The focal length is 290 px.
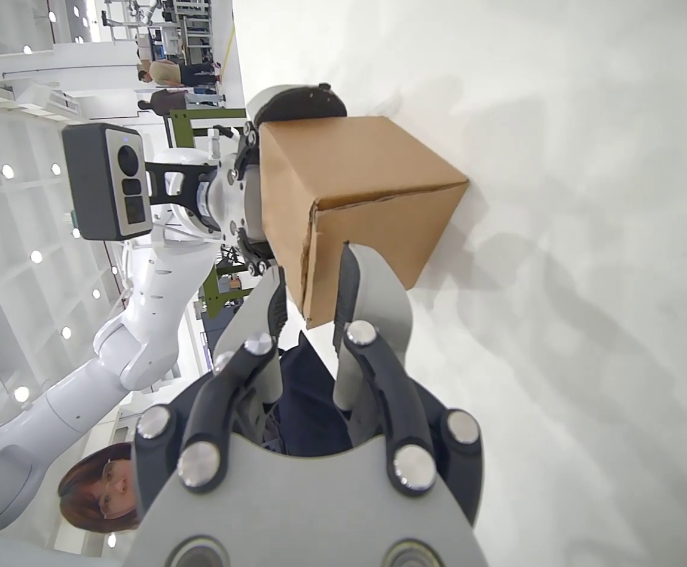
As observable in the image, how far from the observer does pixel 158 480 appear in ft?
0.183

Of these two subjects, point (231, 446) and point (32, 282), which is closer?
point (231, 446)

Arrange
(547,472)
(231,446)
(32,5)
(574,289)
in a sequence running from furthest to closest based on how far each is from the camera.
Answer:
(32,5) > (547,472) > (574,289) > (231,446)

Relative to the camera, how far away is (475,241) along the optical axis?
0.137m

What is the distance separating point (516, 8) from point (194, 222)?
0.260 metres

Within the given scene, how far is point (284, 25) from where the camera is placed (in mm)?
278

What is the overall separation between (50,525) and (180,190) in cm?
583.5

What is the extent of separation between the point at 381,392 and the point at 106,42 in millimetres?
6714

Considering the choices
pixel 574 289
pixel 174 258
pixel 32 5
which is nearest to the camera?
pixel 574 289

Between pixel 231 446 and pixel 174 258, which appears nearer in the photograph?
pixel 231 446

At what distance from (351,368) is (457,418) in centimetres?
3.0

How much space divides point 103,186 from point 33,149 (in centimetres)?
704.4

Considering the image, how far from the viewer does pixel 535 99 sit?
0.318ft

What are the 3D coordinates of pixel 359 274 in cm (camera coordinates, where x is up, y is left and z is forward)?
(0.3, -0.5, 10.0)

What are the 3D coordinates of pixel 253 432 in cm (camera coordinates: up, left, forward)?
(-4.1, 2.5, 7.8)

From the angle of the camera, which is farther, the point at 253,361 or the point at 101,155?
the point at 101,155

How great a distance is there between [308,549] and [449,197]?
133mm

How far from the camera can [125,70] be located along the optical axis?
4037 mm

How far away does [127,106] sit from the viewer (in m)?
4.786

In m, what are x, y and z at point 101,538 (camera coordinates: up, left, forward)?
(-3.903, 3.631, 3.798)

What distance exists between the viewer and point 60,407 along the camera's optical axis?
376 millimetres

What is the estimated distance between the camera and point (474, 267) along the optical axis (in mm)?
142

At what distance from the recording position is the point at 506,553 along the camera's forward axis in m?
0.163
